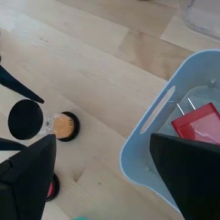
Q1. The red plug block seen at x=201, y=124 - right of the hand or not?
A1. Yes

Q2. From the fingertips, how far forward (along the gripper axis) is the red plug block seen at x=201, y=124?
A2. 91 millimeters

